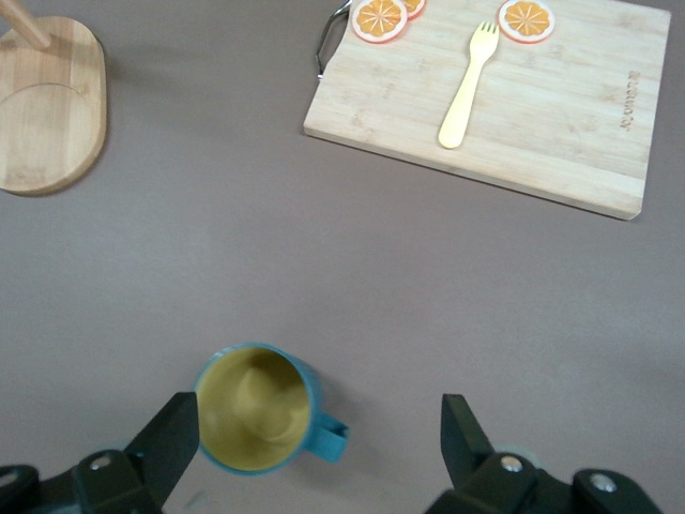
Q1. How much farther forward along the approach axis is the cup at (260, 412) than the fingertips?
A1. 18.5 centimetres

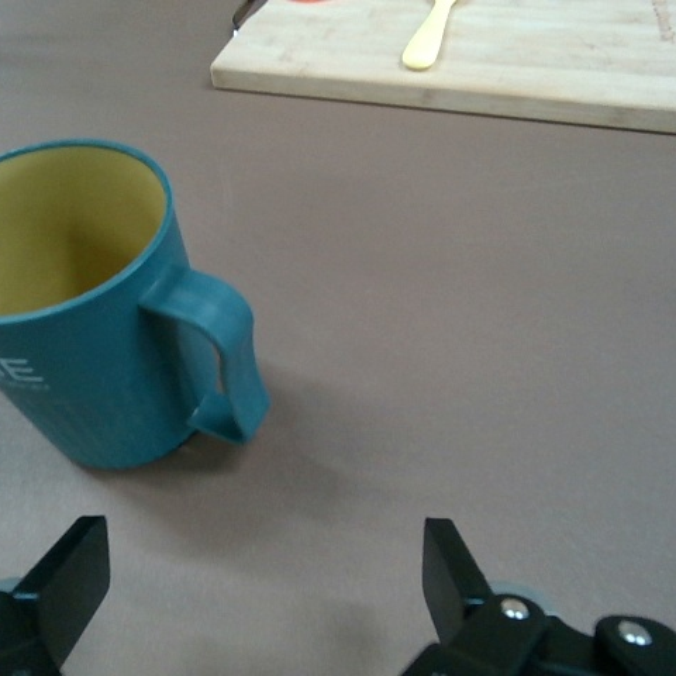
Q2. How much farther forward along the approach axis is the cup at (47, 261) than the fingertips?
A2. 5.7 centimetres

